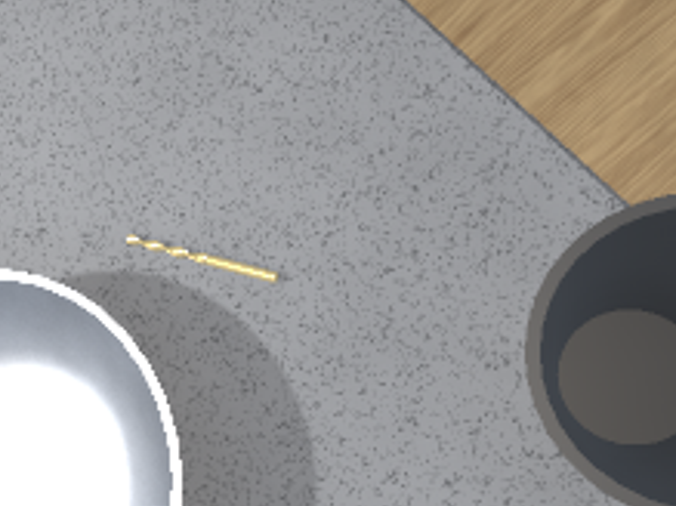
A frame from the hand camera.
In camera coordinates, the spot at (183, 63) has a depth of 0.346 metres.
The distance from the camera to the spot at (78, 455) comes out to 0.324 metres.
A straight line from the spot at (183, 63) to the spot at (442, 322) would be 0.132 metres long.
The spot at (442, 322) sits 0.318 metres from the camera.
From the lens, the spot at (304, 60) is about 0.339 metres away.
Looking through the camera, the spot at (66, 325) is about 0.317 metres away.
